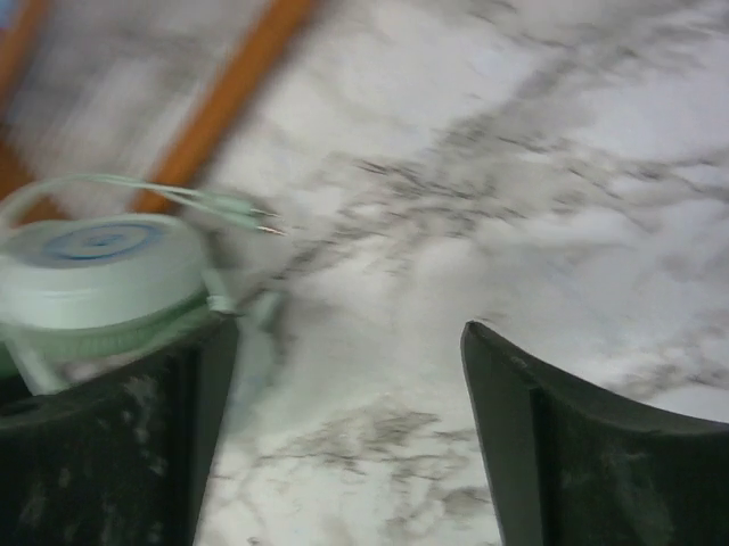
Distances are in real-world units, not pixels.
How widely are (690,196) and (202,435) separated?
0.744 feet

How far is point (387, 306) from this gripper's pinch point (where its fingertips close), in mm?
115

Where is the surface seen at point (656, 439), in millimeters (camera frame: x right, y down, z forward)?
(32, 18, 48)

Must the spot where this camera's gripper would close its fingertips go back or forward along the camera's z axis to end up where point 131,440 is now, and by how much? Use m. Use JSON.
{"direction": "back", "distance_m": 0.069}

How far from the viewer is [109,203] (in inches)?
12.93

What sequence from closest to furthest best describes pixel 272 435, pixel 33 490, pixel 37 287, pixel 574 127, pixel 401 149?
pixel 33 490
pixel 37 287
pixel 574 127
pixel 401 149
pixel 272 435

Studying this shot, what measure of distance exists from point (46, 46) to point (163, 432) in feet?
1.222

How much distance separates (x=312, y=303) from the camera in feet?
0.917

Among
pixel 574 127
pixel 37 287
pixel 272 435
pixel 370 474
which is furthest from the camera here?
pixel 272 435

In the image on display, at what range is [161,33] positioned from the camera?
29.7 cm

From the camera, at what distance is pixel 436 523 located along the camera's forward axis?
266 millimetres

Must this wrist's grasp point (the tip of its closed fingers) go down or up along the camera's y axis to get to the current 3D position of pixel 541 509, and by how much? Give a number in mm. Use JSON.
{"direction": "down", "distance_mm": 23}

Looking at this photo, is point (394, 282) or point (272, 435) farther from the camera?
point (272, 435)

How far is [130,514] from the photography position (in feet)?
0.262

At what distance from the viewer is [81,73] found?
0.324 meters

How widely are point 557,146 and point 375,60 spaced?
4.34 inches

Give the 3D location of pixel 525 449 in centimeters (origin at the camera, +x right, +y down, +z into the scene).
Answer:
(3.1, 3.5, 8.9)

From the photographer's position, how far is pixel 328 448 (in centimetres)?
28.7

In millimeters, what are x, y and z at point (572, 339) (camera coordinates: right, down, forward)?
(105, 33, 229)

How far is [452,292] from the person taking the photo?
0.815 ft

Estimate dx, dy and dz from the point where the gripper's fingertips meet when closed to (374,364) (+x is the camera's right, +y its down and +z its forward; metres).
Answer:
(0.010, 0.034, 0.120)

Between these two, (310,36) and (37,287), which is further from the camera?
(310,36)

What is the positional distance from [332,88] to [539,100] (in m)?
0.116

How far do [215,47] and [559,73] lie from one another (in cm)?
20.8

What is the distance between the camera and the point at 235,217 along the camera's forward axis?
29.2cm

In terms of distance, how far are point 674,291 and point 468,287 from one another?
3.84 inches

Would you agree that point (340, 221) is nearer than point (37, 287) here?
No
